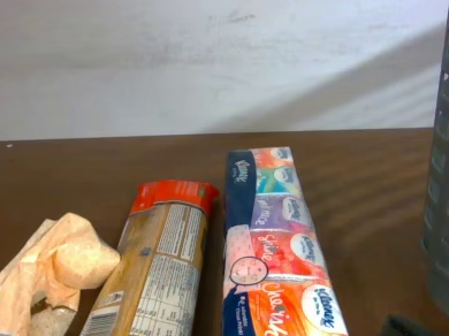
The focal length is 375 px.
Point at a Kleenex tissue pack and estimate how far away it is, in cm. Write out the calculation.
Pixel: (277, 273)
Opposite edges: (224, 271), (327, 273)
Size in the image = sqrt((327 - 224)^2 + (273 - 271)^2) = 103 px
Physical size: about 7.1 cm
Depth = focal length * physical size / size in the image = 375 * 7.1 / 103 = 25.8 cm
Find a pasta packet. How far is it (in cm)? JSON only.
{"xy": [152, 285], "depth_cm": 28.8}
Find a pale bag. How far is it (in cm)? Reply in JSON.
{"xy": [42, 297], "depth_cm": 30.9}
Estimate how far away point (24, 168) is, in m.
0.574
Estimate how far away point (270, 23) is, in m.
0.516
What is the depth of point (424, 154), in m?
0.492
